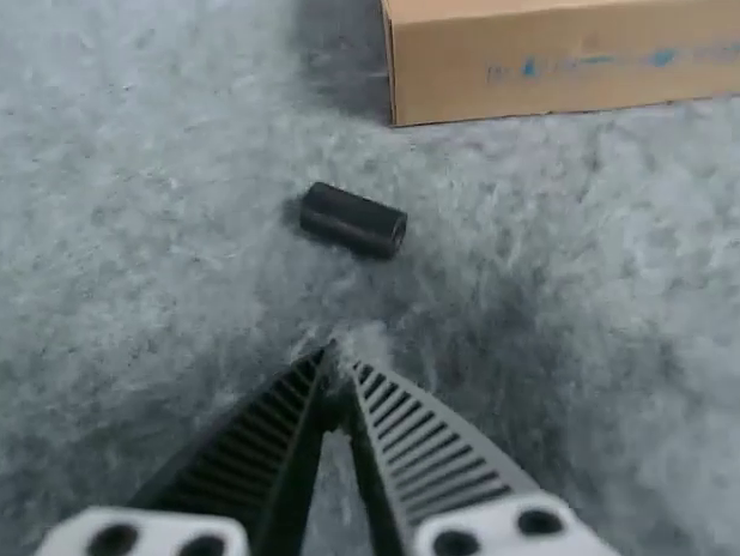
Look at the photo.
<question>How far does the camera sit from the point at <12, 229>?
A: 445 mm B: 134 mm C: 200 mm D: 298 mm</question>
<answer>C: 200 mm</answer>
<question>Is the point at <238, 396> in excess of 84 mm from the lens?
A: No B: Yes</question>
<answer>B: Yes</answer>
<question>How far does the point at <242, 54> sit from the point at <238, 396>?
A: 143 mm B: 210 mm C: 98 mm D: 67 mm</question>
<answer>A: 143 mm</answer>
